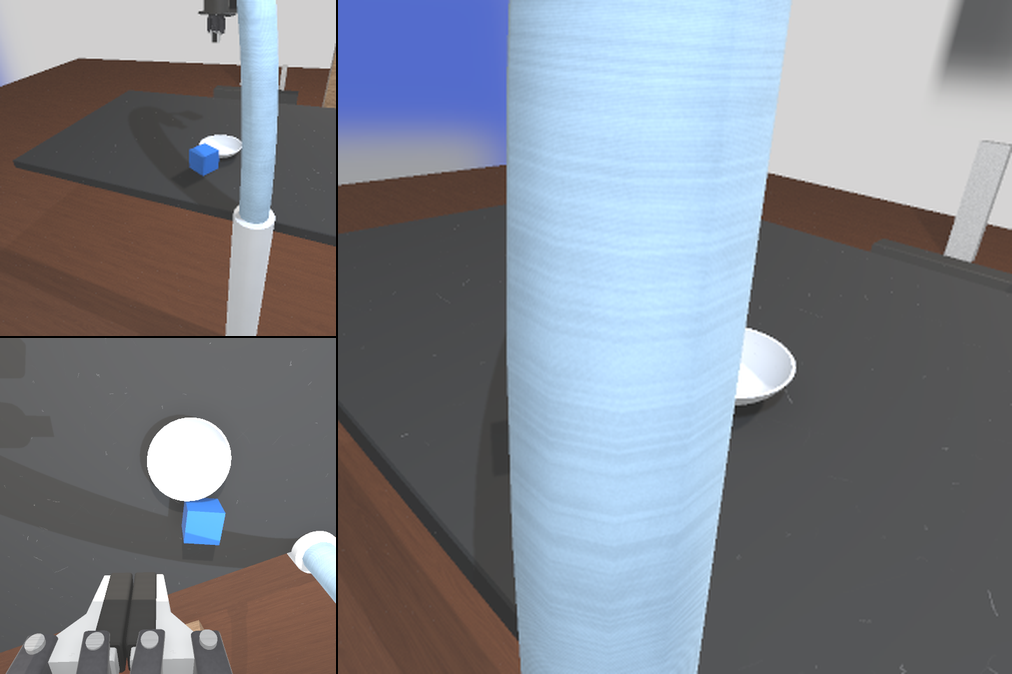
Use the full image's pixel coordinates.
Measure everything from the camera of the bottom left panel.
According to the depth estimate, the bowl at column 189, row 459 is 38.4 centimetres from the camera.
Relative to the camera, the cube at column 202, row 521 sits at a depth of 36.9 centimetres.
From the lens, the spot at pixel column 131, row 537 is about 45.1 centimetres away.
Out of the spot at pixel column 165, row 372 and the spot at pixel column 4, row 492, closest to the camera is the spot at pixel column 165, row 372.
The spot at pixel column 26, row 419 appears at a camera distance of 36.1 centimetres.
